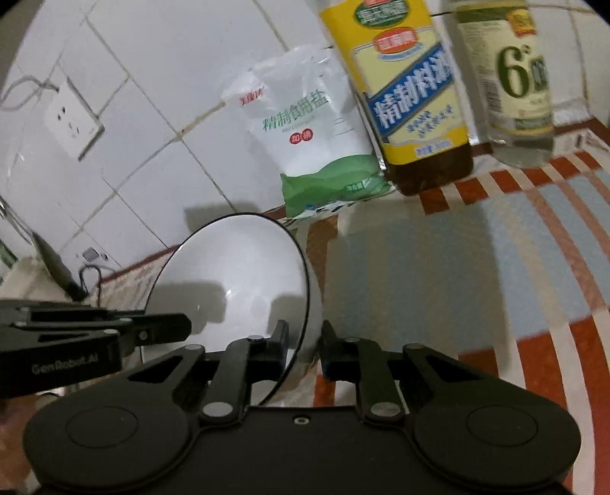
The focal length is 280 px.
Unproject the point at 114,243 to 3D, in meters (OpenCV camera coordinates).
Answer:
(-0.330, -0.036, 0.424)

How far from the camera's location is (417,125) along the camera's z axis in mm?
173

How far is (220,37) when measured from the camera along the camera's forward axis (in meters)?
0.19

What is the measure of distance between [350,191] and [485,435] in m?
0.21

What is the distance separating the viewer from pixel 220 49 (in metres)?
0.20

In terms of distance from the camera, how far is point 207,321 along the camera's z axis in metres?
0.18

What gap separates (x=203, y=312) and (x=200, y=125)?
0.20 meters

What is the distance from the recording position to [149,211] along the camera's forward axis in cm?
36.2

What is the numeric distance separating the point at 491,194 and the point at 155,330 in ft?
0.82

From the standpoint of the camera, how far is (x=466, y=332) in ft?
0.43

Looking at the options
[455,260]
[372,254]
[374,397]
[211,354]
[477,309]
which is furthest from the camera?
[372,254]

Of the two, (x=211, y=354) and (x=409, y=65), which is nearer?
(x=211, y=354)

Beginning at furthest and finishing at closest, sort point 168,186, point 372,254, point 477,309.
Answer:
point 168,186 → point 372,254 → point 477,309

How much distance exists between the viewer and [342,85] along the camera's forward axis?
0.19m

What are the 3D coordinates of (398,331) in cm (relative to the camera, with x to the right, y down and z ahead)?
(5.6, 3.8, 15.2)

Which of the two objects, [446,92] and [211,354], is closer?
[211,354]

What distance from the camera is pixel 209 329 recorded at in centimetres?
17.8

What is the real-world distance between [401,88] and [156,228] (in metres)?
0.37

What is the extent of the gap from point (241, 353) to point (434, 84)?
7.79 inches

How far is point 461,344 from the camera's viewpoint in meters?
0.13

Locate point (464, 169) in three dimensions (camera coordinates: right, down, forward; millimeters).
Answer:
(134, -78, 195)

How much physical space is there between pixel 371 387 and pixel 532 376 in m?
0.10

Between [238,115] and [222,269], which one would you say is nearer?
[222,269]
